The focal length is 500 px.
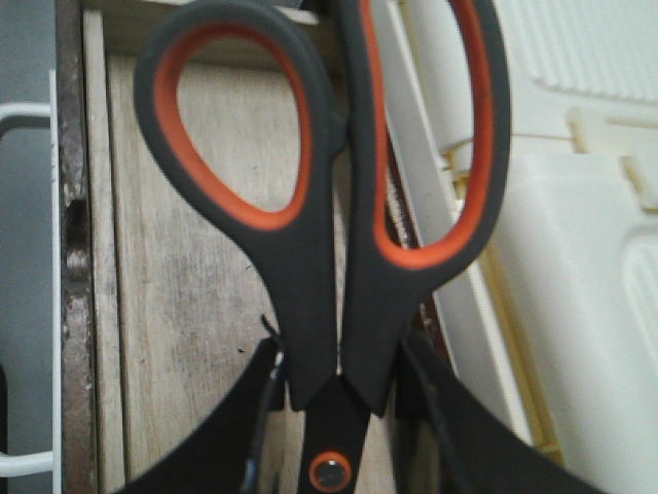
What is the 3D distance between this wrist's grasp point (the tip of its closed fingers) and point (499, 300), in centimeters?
11.8

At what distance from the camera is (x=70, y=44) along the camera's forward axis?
263 millimetres

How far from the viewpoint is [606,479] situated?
0.17 m

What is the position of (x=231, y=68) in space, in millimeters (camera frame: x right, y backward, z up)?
(-70, -348, 115)

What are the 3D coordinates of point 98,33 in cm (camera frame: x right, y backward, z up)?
(-13.0, -28.0, 11.2)

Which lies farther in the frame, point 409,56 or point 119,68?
point 119,68

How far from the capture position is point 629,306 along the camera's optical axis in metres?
0.20

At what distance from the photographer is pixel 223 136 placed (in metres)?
0.33

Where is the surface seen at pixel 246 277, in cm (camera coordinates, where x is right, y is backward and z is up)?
(-5.0, -29.1, -2.4)

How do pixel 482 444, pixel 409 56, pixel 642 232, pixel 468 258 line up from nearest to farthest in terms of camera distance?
pixel 482 444
pixel 468 258
pixel 642 232
pixel 409 56

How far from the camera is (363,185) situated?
0.328 feet

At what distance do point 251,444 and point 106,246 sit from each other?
0.642 ft

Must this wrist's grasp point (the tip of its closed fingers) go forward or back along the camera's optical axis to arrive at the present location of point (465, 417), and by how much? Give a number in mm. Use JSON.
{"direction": "back", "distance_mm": 37}

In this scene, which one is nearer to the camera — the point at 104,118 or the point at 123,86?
the point at 104,118

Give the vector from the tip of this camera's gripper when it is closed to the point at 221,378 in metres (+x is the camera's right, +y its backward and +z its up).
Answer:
(-0.059, -0.146, -0.042)

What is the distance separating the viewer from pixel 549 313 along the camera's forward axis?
192 mm

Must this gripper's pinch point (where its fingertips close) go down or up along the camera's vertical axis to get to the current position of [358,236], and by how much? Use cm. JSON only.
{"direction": "up", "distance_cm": 3.2}

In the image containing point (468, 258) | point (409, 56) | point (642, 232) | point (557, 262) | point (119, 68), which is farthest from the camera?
point (119, 68)

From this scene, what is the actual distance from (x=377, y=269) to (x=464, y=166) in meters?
0.14

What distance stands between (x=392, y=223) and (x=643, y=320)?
4.32 inches

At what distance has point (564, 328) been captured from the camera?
0.619ft

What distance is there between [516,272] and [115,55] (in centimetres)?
26.3

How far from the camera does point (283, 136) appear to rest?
34.4 centimetres

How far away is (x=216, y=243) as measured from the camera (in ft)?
0.95

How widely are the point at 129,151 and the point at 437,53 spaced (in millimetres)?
179

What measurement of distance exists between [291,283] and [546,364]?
13.0 cm

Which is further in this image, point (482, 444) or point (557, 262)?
point (557, 262)
